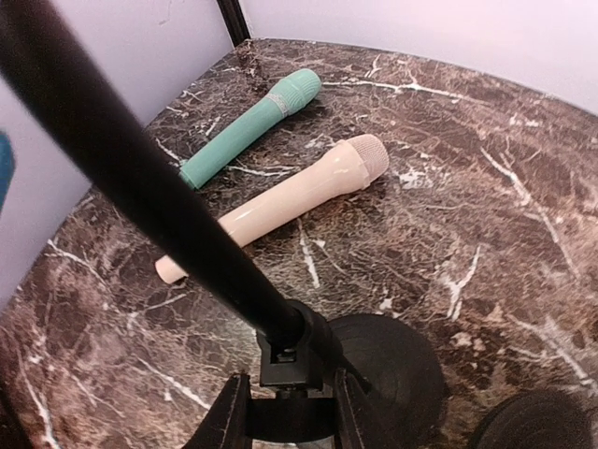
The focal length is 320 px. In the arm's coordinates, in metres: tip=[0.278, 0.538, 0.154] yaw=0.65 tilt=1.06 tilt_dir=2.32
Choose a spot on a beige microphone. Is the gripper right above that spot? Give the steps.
Beige microphone: at (358, 159)
Going straight down, the gripper lands at: (323, 405)
Offset right in the image ~ 0.042 m
Offset up in the image ~ 0.186 m
Image right, in the arm's axes = (cos(yaw), sin(yaw)) = (cos(0.65), sin(0.65)) = (0.796, 0.605)
Image up, in the arm's axes = (-sin(yaw), cos(yaw)) = (-0.605, 0.796)
Move = offset right * image right + offset up * image up = 0.042 * (0.796, 0.605) + 0.186 * (-0.605, 0.796) = (-0.079, 0.173) m
New position = tip + move = (0.278, 0.538) + (-0.079, 0.173) = (0.199, 0.711) m
Distance to move = sqrt((-0.079)**2 + 0.173**2) = 0.190 m
Lined up (within 0.02 m)? 0.190 >= 0.02, so no
